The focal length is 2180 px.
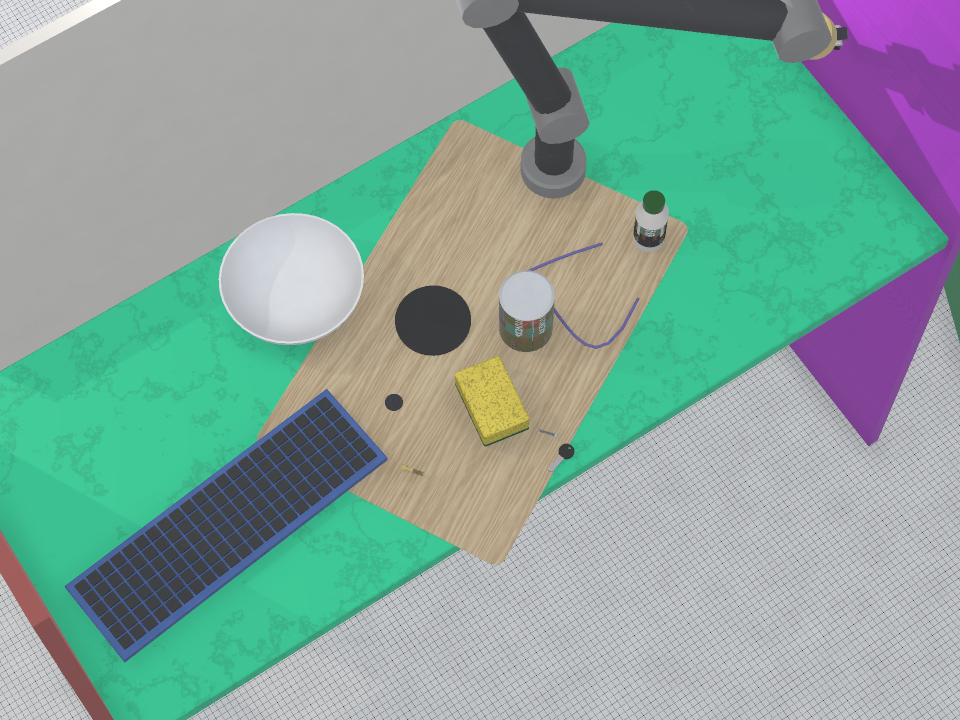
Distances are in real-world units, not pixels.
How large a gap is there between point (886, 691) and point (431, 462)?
1055mm

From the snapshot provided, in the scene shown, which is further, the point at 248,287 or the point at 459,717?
the point at 459,717

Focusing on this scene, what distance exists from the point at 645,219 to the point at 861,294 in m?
0.323

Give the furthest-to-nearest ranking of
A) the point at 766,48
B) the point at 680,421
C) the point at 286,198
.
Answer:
1. the point at 680,421
2. the point at 286,198
3. the point at 766,48

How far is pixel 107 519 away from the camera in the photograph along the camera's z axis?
9.463 feet

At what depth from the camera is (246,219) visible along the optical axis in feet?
11.314

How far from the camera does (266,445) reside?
2.906 meters

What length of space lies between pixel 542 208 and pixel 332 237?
30.1 cm

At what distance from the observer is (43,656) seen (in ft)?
11.789

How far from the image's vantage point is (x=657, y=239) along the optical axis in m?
3.008

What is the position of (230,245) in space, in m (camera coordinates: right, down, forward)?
(-0.341, -0.156, 2.980)

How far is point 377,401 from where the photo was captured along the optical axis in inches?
116.14

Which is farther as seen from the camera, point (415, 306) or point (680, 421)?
point (680, 421)

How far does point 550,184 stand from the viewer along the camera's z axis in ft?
9.988

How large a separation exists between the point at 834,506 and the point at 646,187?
864 mm

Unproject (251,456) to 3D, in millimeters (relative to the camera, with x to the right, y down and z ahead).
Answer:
(-304, 128, 2900)

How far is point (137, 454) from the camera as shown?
2.922 m
